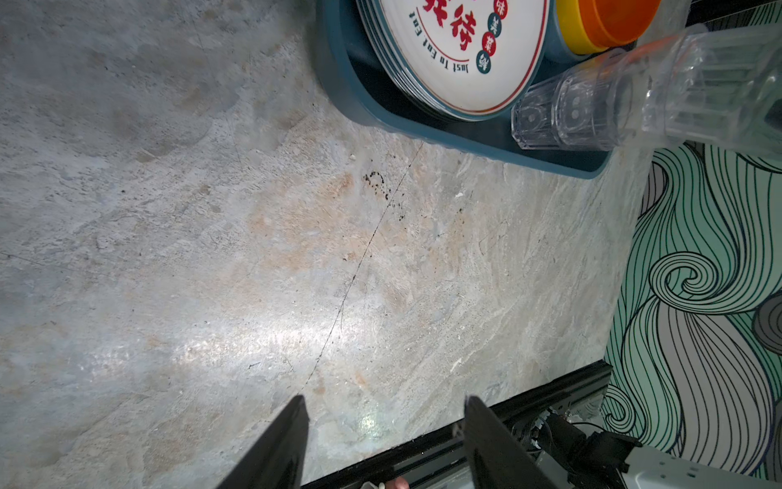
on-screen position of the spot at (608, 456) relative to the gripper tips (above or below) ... below
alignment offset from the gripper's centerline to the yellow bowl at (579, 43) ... 19.9 cm to the right, then 13.9 cm up
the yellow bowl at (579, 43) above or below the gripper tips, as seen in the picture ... above
